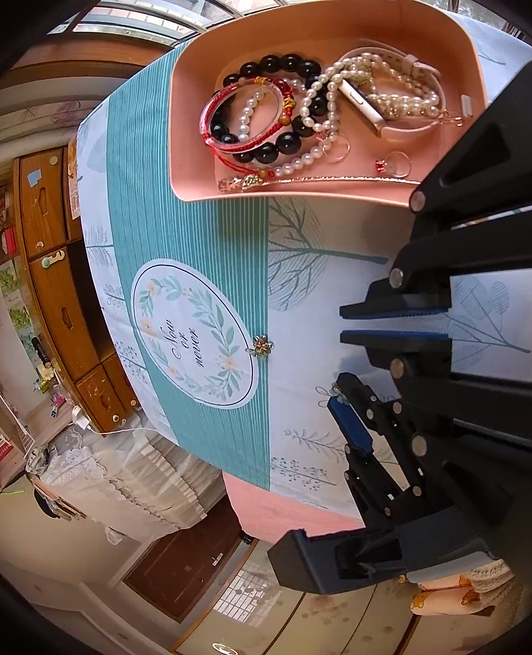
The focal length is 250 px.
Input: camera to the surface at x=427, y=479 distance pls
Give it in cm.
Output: approximately 10.4 cm
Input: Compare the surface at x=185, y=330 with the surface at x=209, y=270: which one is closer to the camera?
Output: the surface at x=209, y=270
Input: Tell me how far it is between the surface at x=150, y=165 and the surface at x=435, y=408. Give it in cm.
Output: approximately 27.6 cm
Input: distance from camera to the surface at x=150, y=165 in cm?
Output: approximately 18.1 cm
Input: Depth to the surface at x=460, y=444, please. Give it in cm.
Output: approximately 4.9 cm
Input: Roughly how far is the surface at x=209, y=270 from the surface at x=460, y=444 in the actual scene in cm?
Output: approximately 21.4 cm
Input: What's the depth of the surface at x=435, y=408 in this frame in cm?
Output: approximately 6.0 cm
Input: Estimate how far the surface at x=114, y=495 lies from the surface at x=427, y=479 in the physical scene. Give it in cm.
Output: approximately 161.9 cm
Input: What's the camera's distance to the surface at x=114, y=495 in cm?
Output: approximately 95.0 cm
